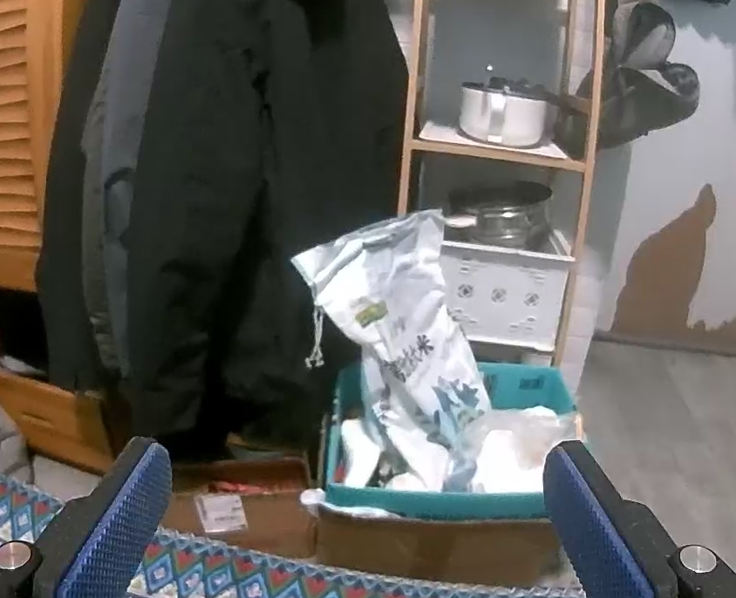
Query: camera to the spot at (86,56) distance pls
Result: 625 mm.
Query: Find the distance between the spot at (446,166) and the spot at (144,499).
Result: 981 mm.
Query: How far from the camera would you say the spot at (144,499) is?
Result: 94 mm.
